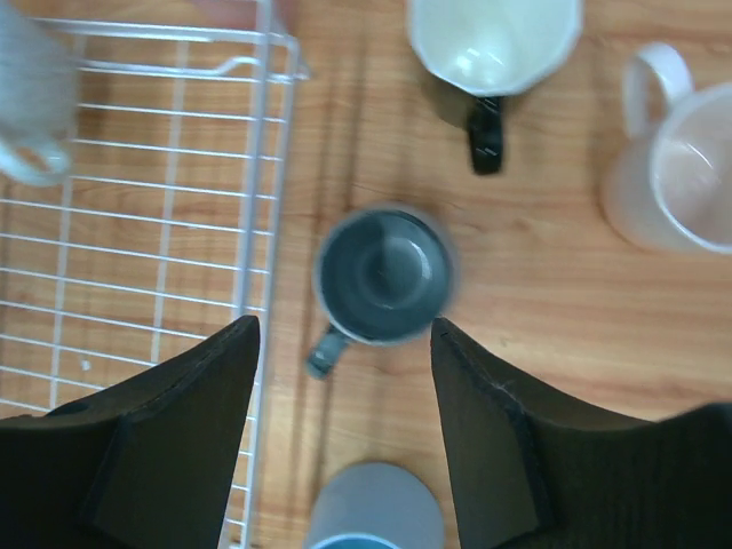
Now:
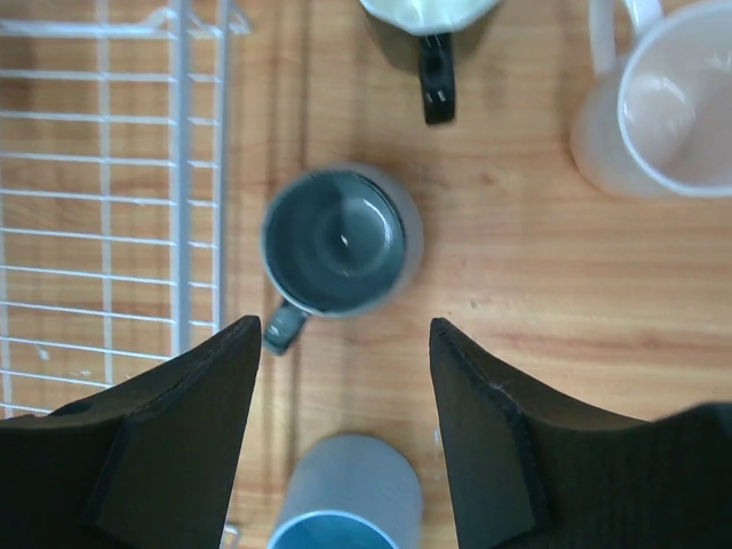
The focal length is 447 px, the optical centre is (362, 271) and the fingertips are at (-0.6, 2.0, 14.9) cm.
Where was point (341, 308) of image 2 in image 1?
[386, 337]
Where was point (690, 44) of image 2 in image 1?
[719, 117]
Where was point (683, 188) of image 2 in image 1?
[707, 244]
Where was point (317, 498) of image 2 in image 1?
[341, 522]
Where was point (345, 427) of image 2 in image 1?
[372, 454]
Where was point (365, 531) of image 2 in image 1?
out of view
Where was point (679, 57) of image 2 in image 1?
[708, 128]
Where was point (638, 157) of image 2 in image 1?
[668, 213]
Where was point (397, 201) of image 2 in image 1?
[446, 242]
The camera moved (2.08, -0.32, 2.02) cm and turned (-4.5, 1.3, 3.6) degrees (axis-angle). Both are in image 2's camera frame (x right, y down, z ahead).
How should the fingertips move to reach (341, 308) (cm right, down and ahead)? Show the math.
Match in image 1: (386, 337)
Lens distortion: small
With the camera's turn undone = (386, 337) rotated by (4.5, -1.3, -3.6) degrees = (379, 300)
Shift in x = 379 − 341 = 38 px
Pixels from centre = 379 − 362 = 17 px
Depth = (focal length × move right − pixels from centre × move ahead) / shift = (447 × 2.08 − 17 × 2.02) / 38 = (929.76 − 34.34) / 38 = 895.42 / 38 = 23.6 cm
Right of the camera = (x − centre x) × depth / focal length = (341 − 362) × 23.6 / 447 = -1.1 cm
Down from the camera = (y − centre y) × depth / focal length = (308 − 271) × 23.6 / 447 = 2.0 cm
Offset = (right, down, depth) − fingertips = (-1.1, 2.0, 23.6) − (-0.6, 2.0, 14.9) = (-0.5, 0.0, 8.7) cm
Between the fingers? no
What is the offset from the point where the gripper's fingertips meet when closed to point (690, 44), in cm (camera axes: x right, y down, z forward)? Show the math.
Match in image 1: (719, 117)
Lens distortion: small
With the camera's turn undone = (719, 117) rotated by (4.5, -1.3, -3.6) degrees = (702, 57)
Shift in y = 57 − 44 = 13 px
Pixels from centre = 57 − 271 = -214 px
Depth = (focal length × move down − pixels from centre × move ahead) / shift = (447 × (-0.32) − (-214) × 2.02) / 13 = (-143.04 − (-432.28)) / 13 = 289.24 / 13 = 22.2 cm
Right of the camera ≈ 16.5 cm
Down from the camera ≈ -11.5 cm
Offset = (right, down, depth) − fingertips = (16.5, -11.5, 22.2) − (-0.6, 2.0, 14.9) = (17.1, -13.5, 7.3) cm
Between the fingers? no
